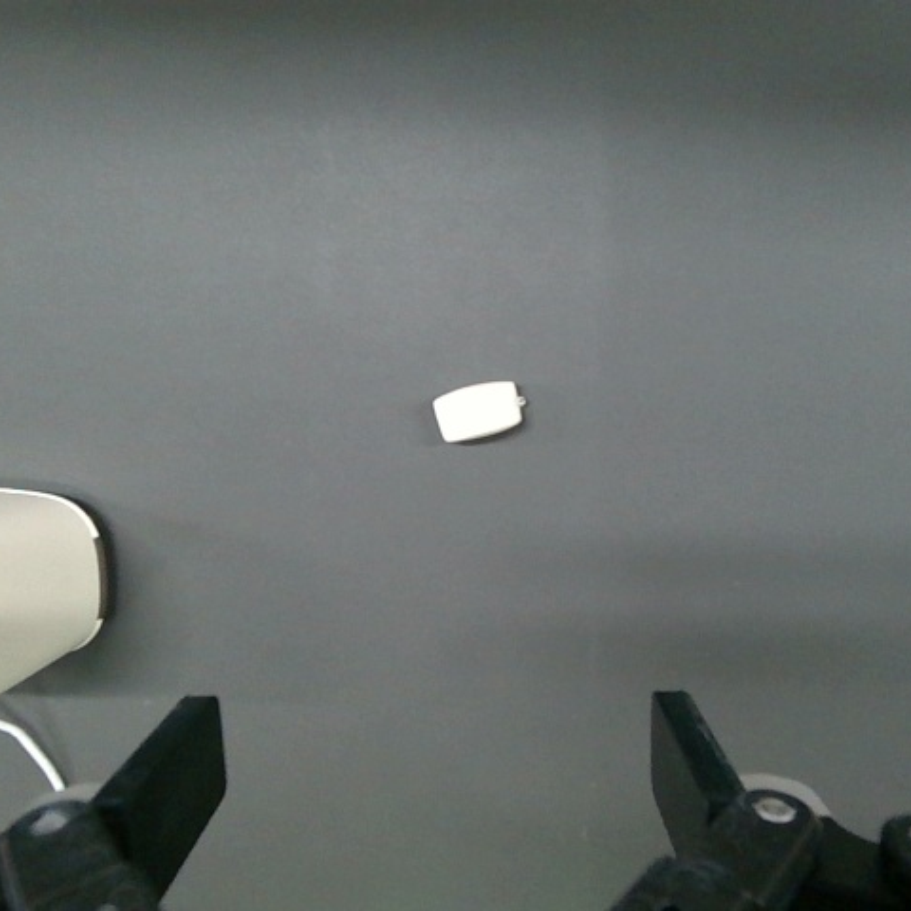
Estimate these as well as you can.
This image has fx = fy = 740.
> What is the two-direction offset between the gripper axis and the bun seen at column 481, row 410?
Right by 6 millimetres / up by 67 millimetres.
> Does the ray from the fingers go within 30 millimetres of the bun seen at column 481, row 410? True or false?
False.
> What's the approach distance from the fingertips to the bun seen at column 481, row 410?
About 388 millimetres.
